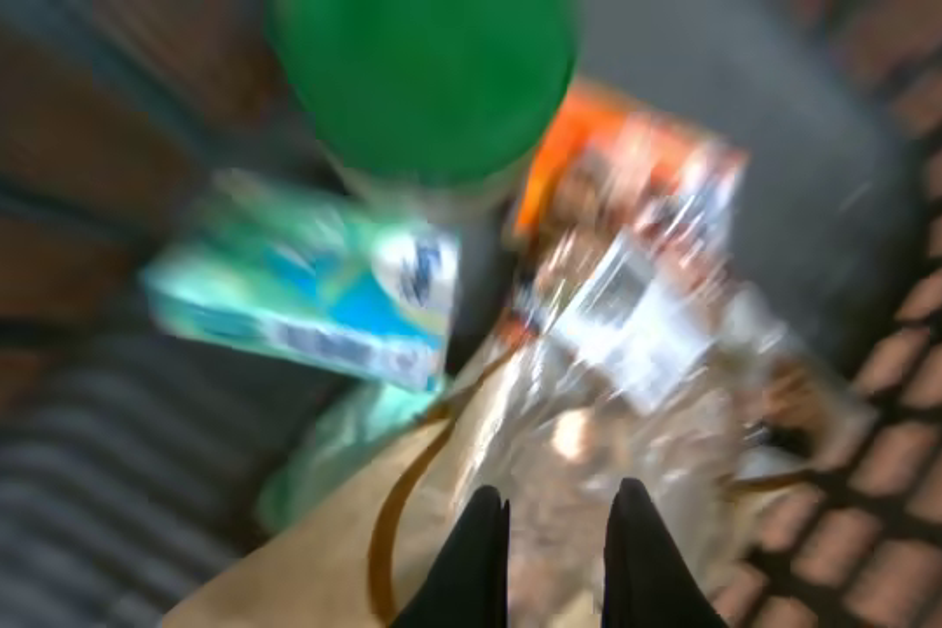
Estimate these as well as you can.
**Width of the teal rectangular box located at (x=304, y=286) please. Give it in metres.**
0.051 metres

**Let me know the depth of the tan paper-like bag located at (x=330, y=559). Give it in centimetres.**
15.3 centimetres

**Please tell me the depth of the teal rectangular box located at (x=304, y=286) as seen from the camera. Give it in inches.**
6.3 inches

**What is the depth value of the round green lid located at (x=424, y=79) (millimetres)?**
129 millimetres

